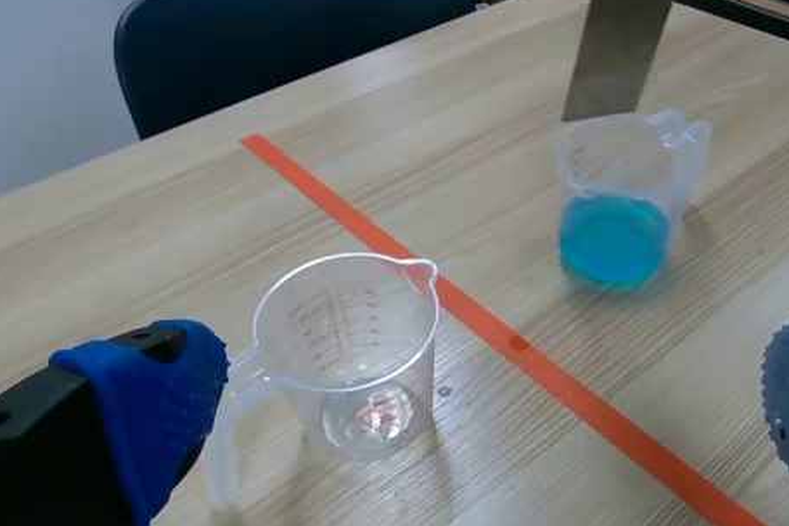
Query: With the gripper opened to 10 cm, will the blue liquid fit between the fingers? (Y/N)
Result: Y
Query: How far is the blue liquid at (615, 237) away from the cup at (345, 326) (centimetres)?
Result: about 18.4 cm
